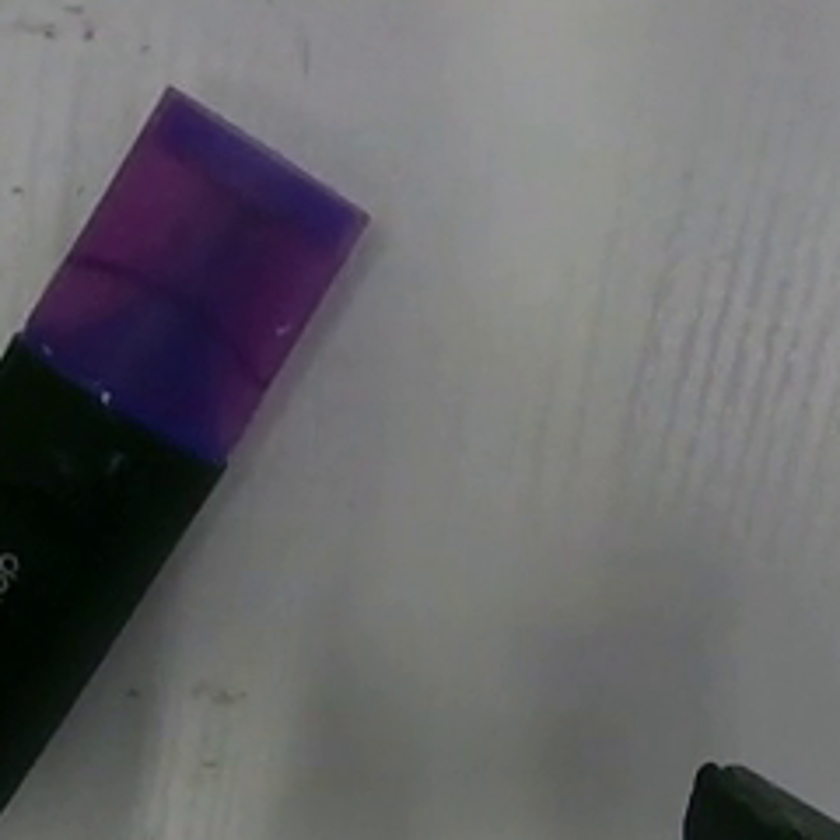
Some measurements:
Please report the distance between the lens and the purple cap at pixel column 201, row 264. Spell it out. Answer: fourteen centimetres
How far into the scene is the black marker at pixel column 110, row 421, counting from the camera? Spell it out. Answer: fourteen centimetres
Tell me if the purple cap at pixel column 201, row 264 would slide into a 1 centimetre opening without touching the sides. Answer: nope
